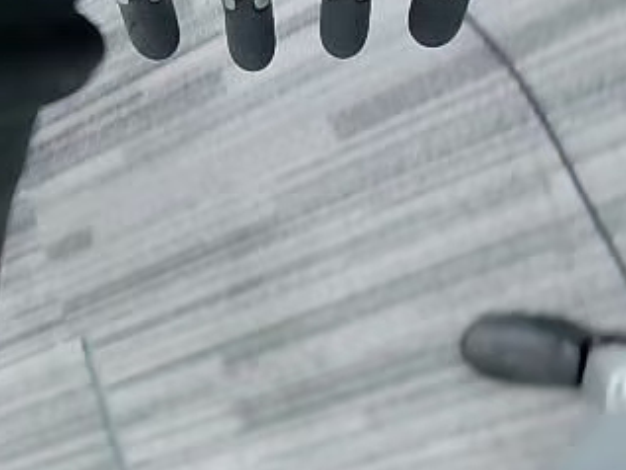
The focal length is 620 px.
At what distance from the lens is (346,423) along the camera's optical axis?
0.636 metres

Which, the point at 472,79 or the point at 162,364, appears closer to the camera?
the point at 472,79

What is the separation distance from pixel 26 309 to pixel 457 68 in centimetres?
55.2

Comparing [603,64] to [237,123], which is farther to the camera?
[237,123]

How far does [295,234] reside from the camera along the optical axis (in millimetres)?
642

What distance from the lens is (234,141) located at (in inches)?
25.79

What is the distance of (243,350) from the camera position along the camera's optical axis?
25.89 inches

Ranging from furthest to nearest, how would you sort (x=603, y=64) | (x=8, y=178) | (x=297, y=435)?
(x=297, y=435) → (x=603, y=64) → (x=8, y=178)

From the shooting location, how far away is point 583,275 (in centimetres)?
58.4

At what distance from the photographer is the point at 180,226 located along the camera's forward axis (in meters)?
0.671

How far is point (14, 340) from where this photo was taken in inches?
28.38

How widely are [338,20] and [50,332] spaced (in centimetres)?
63.9

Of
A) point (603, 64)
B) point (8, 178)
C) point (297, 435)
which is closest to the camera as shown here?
point (8, 178)

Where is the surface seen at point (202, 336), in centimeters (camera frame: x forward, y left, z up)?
(66.8, 12.0, -11.0)

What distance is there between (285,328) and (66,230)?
0.285 meters

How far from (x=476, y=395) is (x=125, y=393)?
36.9cm

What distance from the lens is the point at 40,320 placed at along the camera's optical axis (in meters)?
0.713

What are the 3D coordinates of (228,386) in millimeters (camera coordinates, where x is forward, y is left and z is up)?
(663, 91, -160)

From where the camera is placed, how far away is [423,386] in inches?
24.36

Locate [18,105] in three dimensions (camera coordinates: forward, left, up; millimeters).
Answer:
(56, 28, 12)

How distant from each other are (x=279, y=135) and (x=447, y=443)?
1.103ft

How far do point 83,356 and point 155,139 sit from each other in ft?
0.868
